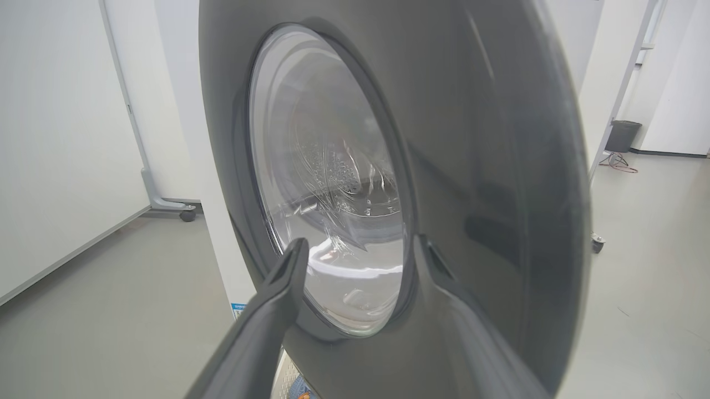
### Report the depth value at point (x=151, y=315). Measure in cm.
roughly 73.9cm

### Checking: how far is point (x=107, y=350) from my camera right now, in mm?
roughly 632mm

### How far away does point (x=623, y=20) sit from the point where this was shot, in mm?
roughly 838mm

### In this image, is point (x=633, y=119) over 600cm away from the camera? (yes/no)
no

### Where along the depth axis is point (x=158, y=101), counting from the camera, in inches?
roughly 39.6in

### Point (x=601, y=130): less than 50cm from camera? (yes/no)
no

